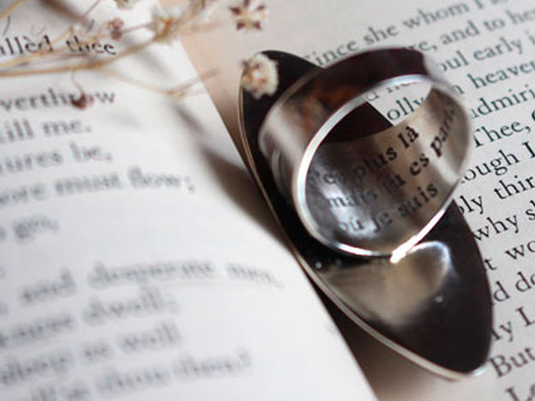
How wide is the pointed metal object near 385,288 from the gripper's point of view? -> Roughly 0.015 m.
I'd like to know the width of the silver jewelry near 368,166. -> Roughly 0.020 m.
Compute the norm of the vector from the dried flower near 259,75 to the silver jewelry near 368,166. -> Roughly 0.015 m.
